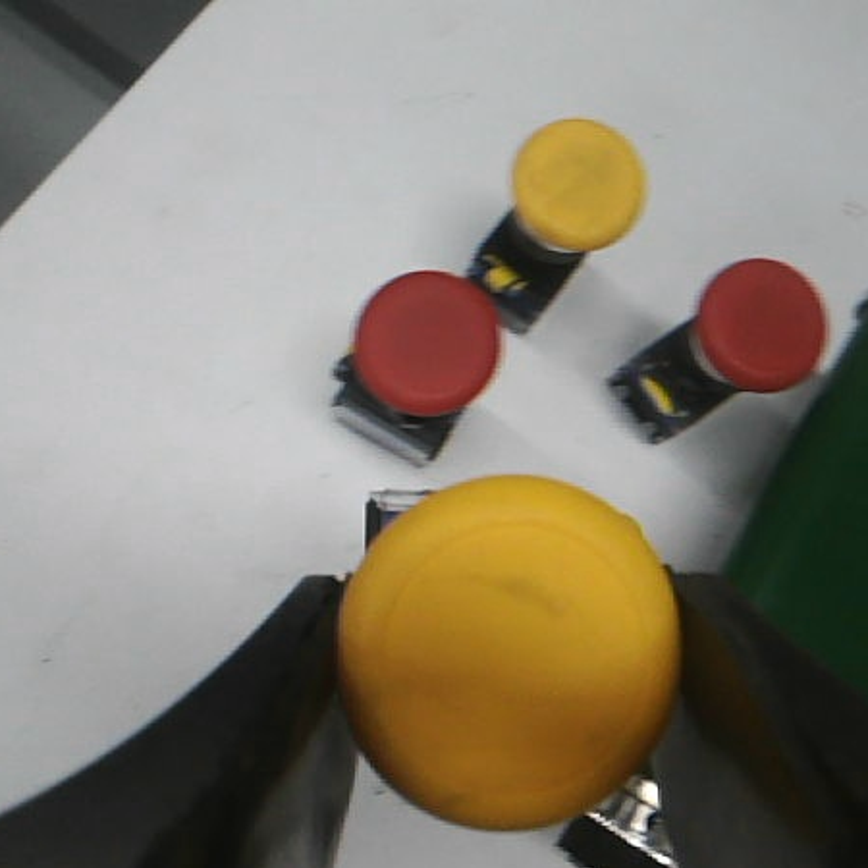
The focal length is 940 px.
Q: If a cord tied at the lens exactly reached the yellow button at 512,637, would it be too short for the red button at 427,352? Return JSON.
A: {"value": "yes"}
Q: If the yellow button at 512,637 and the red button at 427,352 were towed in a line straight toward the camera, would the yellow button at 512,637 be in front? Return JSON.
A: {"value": "yes"}
